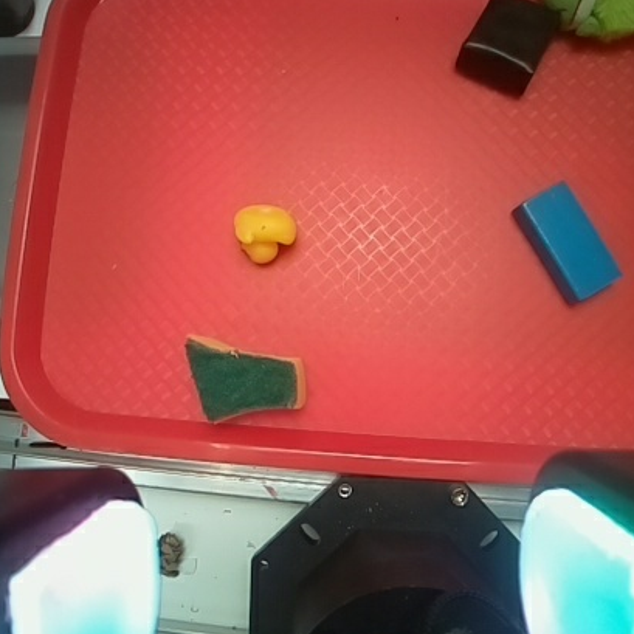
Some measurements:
Which side of the image would the tiny bright-yellow rubber duck toy move toward on its way to the red plastic tray located at (377,126), the left or the right?
Answer:
right
Is the tiny bright-yellow rubber duck toy broader than 3 inches? Write 1 for yes and 0 for no.
Answer:
0
relative to the tiny bright-yellow rubber duck toy, is the red plastic tray located at (377,126) down or up in the photo
Answer:
up
